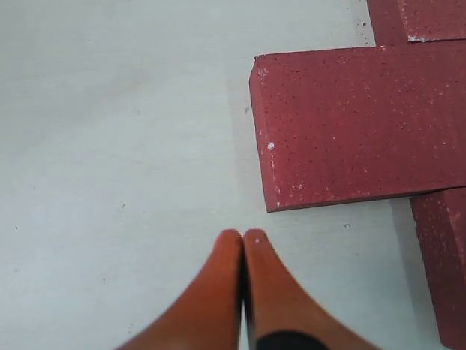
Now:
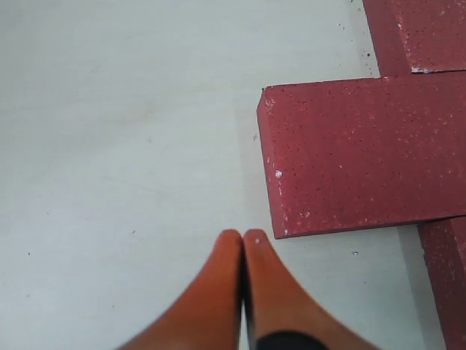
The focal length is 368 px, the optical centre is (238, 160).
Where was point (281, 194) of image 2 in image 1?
[273, 167]
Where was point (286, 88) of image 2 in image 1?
[279, 57]
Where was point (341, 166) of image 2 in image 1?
[334, 137]
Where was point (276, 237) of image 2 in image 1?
[268, 210]
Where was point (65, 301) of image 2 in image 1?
[54, 275]
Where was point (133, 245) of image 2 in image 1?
[122, 219]
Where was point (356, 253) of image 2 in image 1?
[348, 226]
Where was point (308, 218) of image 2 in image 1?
[301, 190]
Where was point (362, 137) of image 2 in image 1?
[357, 108]
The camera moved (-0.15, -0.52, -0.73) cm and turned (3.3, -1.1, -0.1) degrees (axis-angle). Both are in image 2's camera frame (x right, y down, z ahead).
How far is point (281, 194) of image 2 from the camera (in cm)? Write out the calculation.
Match in image 1: (273, 167)
Lens distortion: small
Corrected for the turn = (273, 167) rotated by (-3.3, 1.1, 0.1) degrees = (280, 188)
Shift in y = 188 - 194 = -6 px, too small to triangulate
Depth: about 27.3 cm
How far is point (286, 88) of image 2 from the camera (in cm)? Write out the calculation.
Match in image 1: (279, 57)
Lens distortion: small
Corrected for the turn = (279, 57) rotated by (-3.3, 1.1, 0.1) degrees = (286, 79)
Shift in y = 79 - 88 = -9 px, too small to triangulate
Depth: about 29.7 cm
